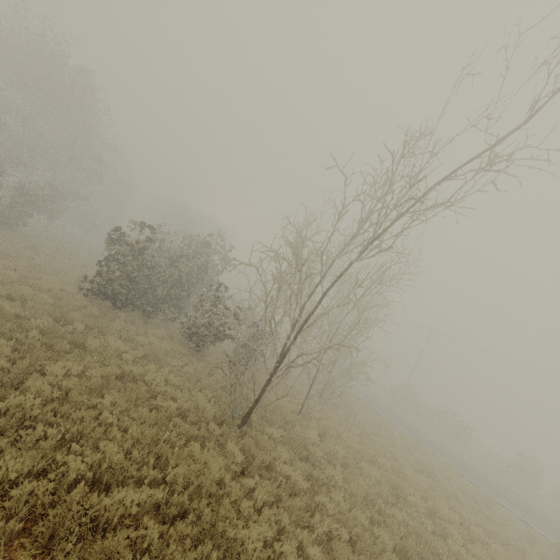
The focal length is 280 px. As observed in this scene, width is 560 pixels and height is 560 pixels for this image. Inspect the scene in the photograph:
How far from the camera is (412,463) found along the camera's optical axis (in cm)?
1448

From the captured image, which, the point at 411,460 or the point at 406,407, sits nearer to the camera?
the point at 411,460

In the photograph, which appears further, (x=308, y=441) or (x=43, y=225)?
(x=43, y=225)

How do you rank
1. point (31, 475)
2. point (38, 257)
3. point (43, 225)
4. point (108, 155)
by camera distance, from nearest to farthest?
point (31, 475) → point (38, 257) → point (43, 225) → point (108, 155)

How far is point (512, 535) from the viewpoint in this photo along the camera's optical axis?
11.8m

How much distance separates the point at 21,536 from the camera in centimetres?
365

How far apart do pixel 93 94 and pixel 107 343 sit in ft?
93.1

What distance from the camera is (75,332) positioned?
29.8ft

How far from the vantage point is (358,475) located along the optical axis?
10148 mm

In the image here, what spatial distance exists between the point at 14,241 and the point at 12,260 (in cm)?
593

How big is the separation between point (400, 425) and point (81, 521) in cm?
2566

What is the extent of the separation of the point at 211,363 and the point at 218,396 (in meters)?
2.98

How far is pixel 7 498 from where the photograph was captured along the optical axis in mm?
3684

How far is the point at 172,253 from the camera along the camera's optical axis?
19953 millimetres

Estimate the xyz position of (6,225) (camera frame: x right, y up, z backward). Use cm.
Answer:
(-2086, 417, -2136)

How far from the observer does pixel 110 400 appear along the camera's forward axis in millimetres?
6785

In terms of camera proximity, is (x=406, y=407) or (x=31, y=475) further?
(x=406, y=407)

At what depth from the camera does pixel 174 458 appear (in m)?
5.82

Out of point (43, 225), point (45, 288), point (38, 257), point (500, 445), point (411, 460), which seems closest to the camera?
point (45, 288)

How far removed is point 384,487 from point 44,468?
31.5 ft

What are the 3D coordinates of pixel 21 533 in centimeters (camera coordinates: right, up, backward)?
(-340, -333, -368)

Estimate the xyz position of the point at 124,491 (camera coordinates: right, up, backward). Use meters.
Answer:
(-2.58, -3.51, -4.64)

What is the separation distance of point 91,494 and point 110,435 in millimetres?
1548
